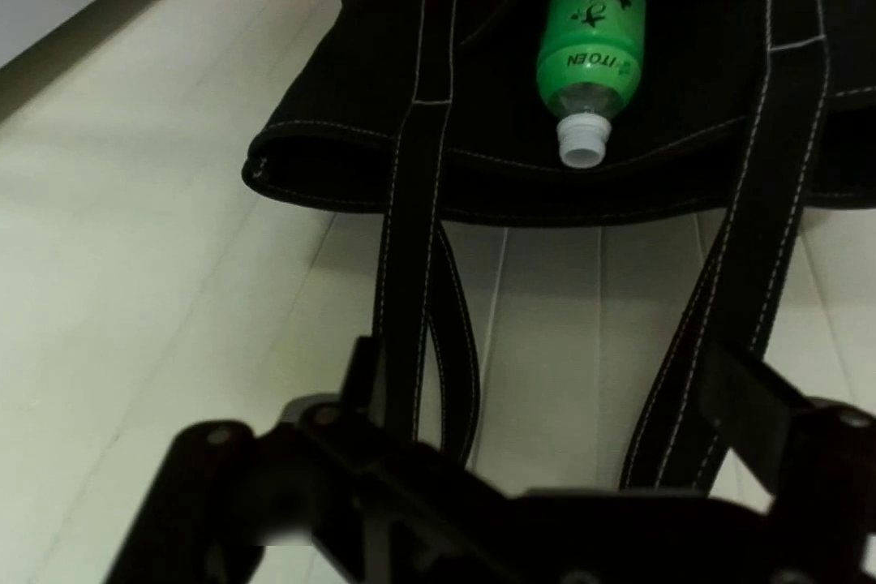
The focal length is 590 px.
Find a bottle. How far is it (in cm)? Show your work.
Location: (592, 45)
Edges: (537, 80), (636, 85)
Apparent size = sqrt((636 - 537)^2 + (85 - 80)^2) = 99 px
True size: about 5.9 cm
Distance = focal length * true size / apparent size = 590 * 5.9 / 99 = 35.2 cm
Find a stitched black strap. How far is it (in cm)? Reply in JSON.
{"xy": [772, 171], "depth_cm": 27.7}
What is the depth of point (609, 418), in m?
0.401
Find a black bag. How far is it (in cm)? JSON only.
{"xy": [779, 120], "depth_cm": 28.5}
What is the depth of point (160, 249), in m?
0.541
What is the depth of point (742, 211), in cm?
27.7
